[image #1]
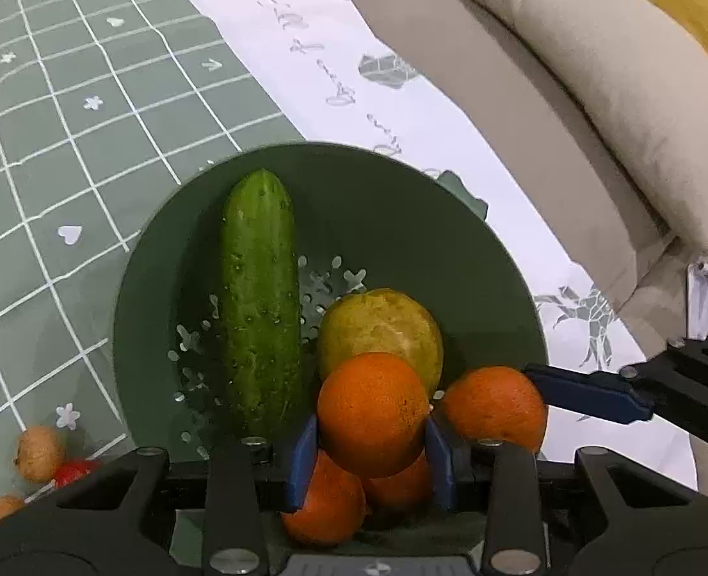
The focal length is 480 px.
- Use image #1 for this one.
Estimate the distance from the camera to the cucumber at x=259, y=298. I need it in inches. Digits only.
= 7.8
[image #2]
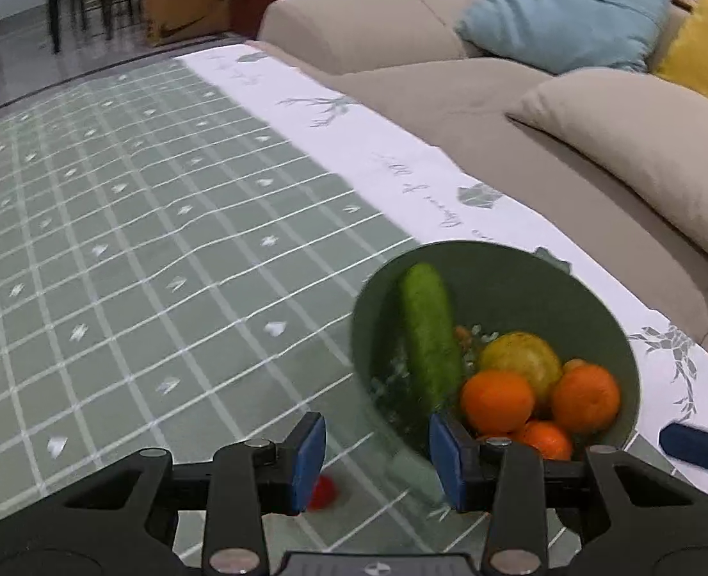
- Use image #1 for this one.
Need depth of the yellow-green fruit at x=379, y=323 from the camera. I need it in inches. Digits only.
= 8.6
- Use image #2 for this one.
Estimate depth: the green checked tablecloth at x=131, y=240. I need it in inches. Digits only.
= 17.3
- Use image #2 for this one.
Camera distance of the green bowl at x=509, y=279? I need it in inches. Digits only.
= 13.9
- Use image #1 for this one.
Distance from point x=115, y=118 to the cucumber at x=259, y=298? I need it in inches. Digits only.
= 7.5
